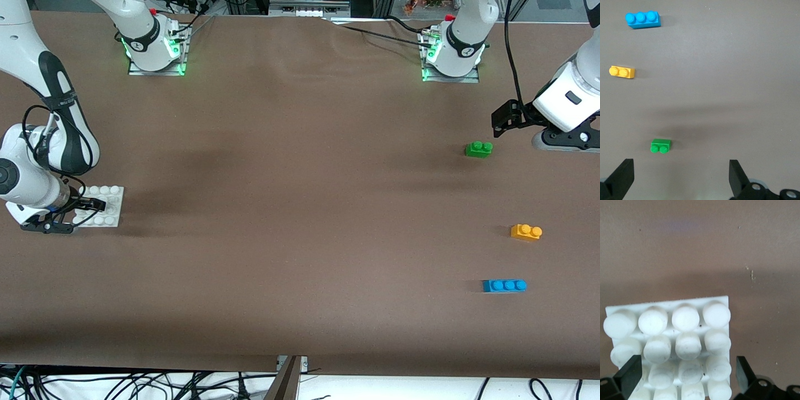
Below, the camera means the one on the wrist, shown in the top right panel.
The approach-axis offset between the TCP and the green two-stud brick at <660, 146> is 37.9 centimetres.
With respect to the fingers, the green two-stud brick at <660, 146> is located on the left.
